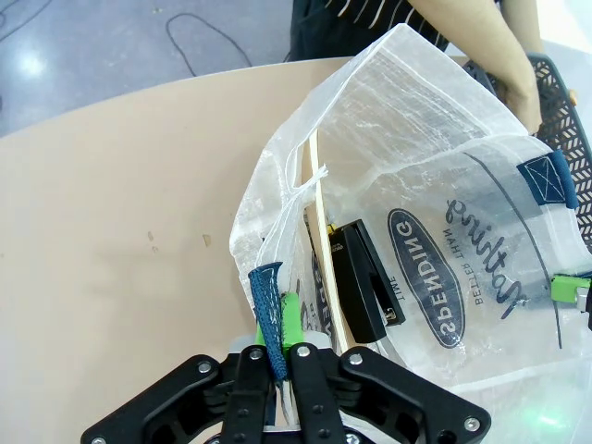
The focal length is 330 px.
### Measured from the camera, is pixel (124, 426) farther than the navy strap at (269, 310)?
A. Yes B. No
B

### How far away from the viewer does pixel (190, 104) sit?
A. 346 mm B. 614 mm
A

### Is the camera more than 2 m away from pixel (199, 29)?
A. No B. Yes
A

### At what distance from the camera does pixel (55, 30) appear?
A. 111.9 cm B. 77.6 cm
A

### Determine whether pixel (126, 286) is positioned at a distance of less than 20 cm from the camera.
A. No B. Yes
A

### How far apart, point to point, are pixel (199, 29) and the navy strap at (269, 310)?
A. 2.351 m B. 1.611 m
B

